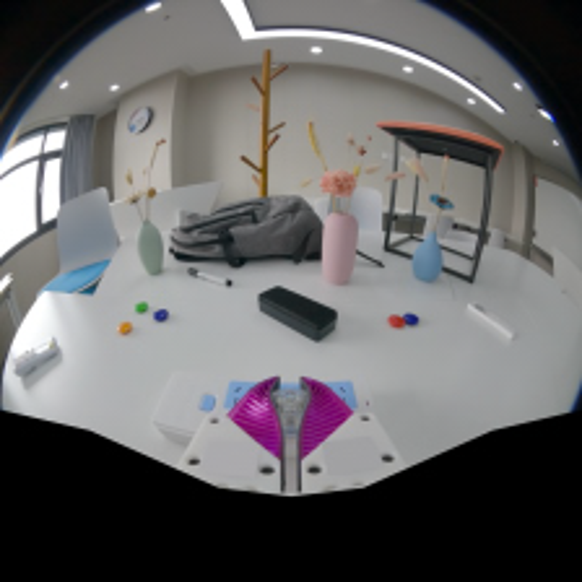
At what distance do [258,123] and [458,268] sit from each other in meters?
2.556

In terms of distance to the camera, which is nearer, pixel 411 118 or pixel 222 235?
pixel 222 235

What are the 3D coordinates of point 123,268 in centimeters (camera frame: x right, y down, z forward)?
(-54.5, -6.9, 58.5)

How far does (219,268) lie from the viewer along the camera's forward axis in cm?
57.9

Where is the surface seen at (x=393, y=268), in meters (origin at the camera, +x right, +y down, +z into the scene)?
(0.295, -0.061, 0.609)

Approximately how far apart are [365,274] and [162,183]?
2529mm

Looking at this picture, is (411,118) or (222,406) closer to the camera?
(222,406)

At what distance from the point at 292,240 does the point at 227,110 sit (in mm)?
2568

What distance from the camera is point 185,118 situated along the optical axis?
1.991m

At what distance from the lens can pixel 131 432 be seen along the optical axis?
15.9cm

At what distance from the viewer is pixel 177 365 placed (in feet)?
0.884

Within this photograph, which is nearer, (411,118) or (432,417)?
(432,417)

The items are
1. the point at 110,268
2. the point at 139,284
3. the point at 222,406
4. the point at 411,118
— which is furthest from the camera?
the point at 411,118

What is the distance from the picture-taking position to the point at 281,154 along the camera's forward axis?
2298mm

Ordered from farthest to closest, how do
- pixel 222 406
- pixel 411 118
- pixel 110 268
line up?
pixel 411 118, pixel 110 268, pixel 222 406

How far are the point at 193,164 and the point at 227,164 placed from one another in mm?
456

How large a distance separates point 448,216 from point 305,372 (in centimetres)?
254.9

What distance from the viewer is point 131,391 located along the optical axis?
0.697 ft

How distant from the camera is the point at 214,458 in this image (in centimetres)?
6.4

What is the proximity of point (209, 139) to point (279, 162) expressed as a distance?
0.943 m

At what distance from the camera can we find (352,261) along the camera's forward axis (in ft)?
1.598

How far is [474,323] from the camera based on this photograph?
353 mm

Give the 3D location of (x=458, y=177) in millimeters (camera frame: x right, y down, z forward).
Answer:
(2346, -1574, 2208)
